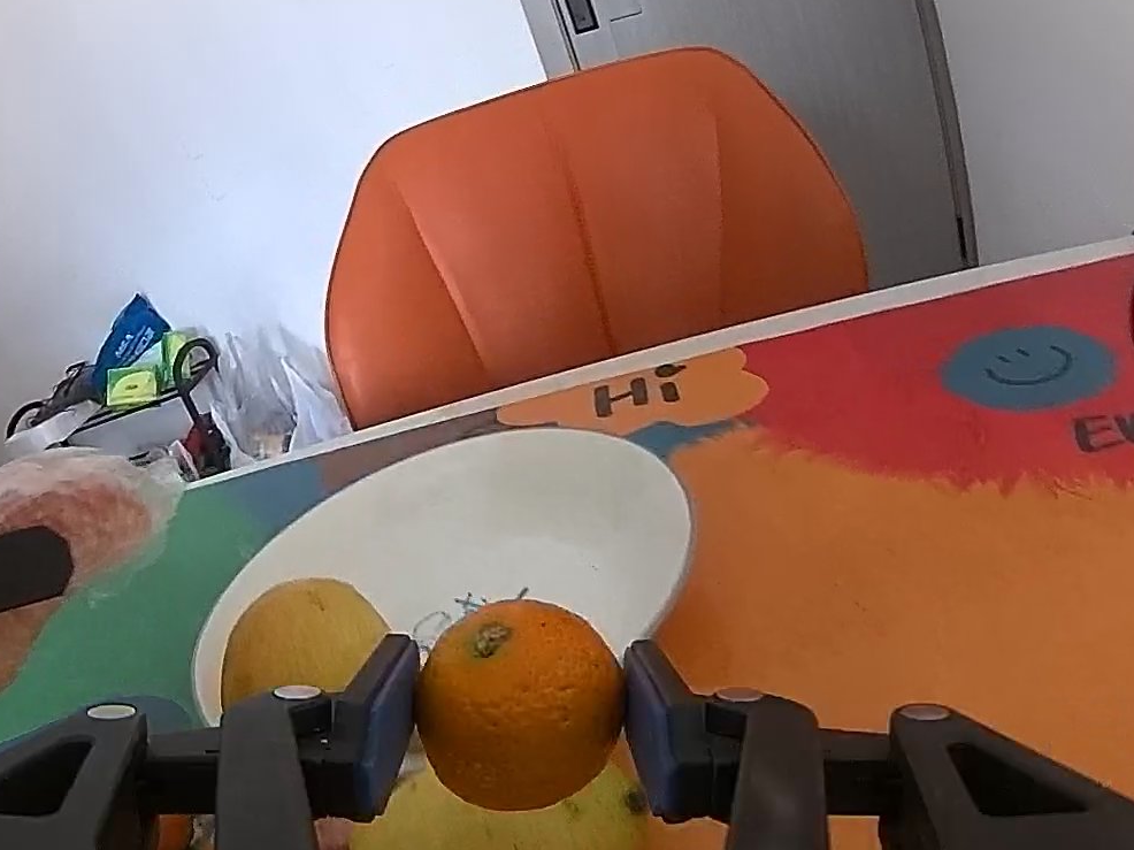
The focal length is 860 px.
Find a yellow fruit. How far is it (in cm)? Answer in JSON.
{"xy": [318, 634], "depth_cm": 27.3}
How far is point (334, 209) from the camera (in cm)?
189.3
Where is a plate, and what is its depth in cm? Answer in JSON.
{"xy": [580, 519], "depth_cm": 35.7}
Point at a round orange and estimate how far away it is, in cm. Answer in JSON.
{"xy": [522, 686], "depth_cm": 11.4}
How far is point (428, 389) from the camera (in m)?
0.77
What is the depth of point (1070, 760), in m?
0.20
